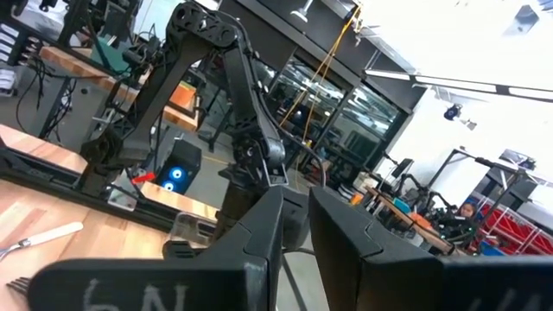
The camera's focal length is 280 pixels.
[INFO] front-most of the spot at pixel [420, 156], the spot at pixel [115, 240]: spot at pixel [115, 240]
[INFO] nearer of the spot at pixel [382, 120] and the spot at pixel [508, 76]: spot at pixel [508, 76]
[INFO] camera range to the spot at pixel [298, 128] (feet): 16
[INFO] the spot at pixel [360, 111] z-depth (feet): 17
